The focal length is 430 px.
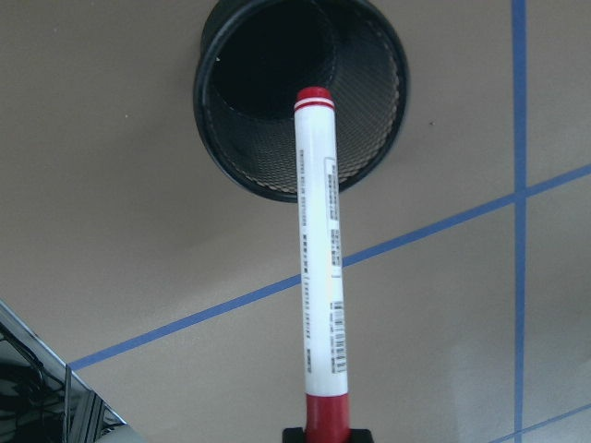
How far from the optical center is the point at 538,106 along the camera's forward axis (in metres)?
0.321

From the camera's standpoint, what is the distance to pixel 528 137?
0.334 m

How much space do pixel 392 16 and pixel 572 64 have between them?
0.145m

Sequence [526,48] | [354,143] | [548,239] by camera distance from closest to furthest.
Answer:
[354,143] → [526,48] → [548,239]

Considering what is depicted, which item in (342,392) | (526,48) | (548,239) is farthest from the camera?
(548,239)

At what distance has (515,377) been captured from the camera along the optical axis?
0.513 meters

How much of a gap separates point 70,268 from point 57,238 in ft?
0.090

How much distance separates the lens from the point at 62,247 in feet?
1.026

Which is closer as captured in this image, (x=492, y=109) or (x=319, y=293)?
(x=319, y=293)

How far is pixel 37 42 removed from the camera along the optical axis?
24.2cm

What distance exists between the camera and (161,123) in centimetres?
27.8

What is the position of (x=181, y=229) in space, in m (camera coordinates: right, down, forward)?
(-0.086, 0.005, 0.322)

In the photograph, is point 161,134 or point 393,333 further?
point 393,333

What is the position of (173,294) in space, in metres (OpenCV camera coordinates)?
(-0.101, 0.059, 0.354)

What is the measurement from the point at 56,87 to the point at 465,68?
26.4 cm

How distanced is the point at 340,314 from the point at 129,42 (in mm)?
205

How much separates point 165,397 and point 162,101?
0.957 feet

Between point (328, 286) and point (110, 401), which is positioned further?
point (110, 401)

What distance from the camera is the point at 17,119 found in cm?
26.1

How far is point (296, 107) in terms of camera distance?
15.4 cm

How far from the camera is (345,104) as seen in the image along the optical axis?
0.248 m

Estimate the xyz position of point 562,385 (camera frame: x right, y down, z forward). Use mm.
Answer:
(340, 207, 543)

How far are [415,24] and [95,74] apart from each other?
0.200 m
